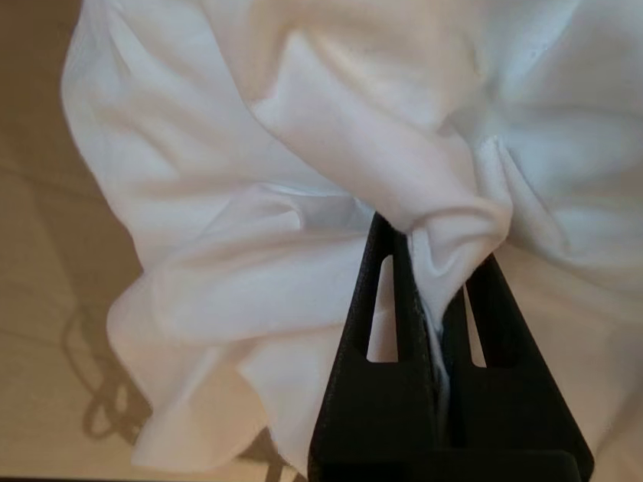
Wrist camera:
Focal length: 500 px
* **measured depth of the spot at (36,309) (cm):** 71.4
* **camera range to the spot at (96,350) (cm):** 72.5
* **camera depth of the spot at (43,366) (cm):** 72.7
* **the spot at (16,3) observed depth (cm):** 66.2
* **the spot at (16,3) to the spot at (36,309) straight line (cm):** 39.1
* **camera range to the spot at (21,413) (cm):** 73.9
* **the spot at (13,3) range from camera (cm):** 66.2
